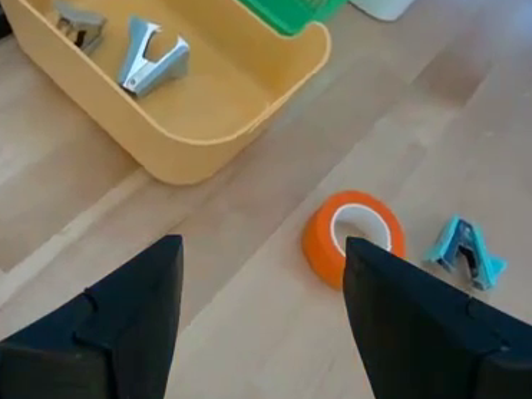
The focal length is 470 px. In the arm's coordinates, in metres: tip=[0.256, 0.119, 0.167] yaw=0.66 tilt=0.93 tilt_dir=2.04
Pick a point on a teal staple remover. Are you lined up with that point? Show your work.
Teal staple remover: at (468, 253)
Going straight down, the gripper lands at: (160, 374)
Gap right in the image ≈ 0.209 m
Gap up in the image ≈ 0.085 m
Image right, in the arm's axes = (cos(yaw), sin(yaw)) = (cos(0.66), sin(0.66)) = (0.790, 0.613)
Image up, in the arm's axes = (-sin(yaw), cos(yaw)) = (-0.613, 0.790)
Move = gap right × image right + gap up × image up = 0.209 × (0.790, 0.613) + 0.085 × (-0.613, 0.790) = (0.113, 0.195) m
Target = tip + move = (0.256, 0.119) + (0.113, 0.195) = (0.369, 0.314) m
Distance to move = √(0.113² + 0.195²) = 0.225 m
Lined up (within 0.02 m)? 0.225 ≥ 0.02, so no
